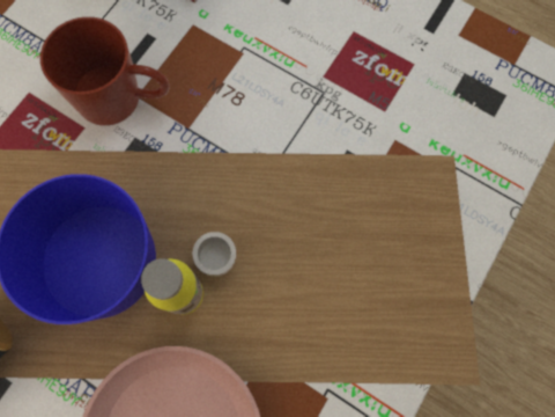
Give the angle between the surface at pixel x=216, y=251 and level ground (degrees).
0°
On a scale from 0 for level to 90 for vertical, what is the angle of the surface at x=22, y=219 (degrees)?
85°
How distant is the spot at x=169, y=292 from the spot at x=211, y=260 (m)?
0.144 metres
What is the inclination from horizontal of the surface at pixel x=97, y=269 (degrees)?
0°
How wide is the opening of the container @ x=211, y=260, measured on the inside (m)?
0.034 metres
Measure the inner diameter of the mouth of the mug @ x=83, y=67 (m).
0.082 metres
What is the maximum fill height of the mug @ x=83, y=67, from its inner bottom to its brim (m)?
0.077 metres
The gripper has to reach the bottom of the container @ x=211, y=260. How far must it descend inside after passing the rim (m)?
0.021 metres
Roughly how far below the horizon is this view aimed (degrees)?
74°
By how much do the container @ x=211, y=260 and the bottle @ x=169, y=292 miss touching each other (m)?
0.008 metres
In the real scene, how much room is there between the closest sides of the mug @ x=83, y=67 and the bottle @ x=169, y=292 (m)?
0.182 metres
